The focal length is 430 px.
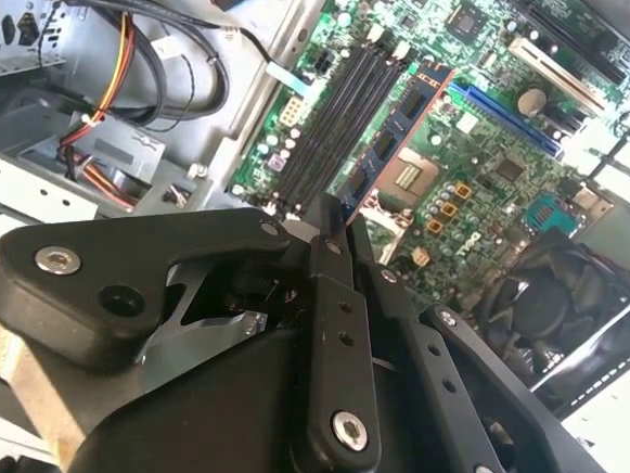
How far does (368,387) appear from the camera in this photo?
2.82 inches

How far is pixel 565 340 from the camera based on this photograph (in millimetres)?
257

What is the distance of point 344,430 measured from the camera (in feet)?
0.203

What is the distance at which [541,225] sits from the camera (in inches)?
13.44

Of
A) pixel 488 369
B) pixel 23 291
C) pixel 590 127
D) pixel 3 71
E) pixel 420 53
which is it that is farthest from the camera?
pixel 590 127

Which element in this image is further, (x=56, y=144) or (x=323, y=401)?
(x=56, y=144)

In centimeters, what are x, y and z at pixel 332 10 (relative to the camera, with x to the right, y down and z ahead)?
(1.2, -15.2, 28.6)

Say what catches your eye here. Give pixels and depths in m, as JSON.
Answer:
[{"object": "ram", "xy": [403, 122], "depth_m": 0.139}]

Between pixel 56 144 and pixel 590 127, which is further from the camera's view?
pixel 590 127

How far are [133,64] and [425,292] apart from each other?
306mm

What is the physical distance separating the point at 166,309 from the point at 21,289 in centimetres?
3.1

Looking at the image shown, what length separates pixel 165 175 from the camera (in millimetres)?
323

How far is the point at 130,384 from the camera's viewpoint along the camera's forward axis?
0.068 metres

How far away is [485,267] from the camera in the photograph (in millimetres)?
384

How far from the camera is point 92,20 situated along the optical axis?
304 mm

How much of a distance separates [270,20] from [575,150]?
0.827ft

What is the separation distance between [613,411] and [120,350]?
0.920 feet

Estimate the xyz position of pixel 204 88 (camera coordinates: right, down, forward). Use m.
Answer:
(-0.084, -0.113, 0.325)
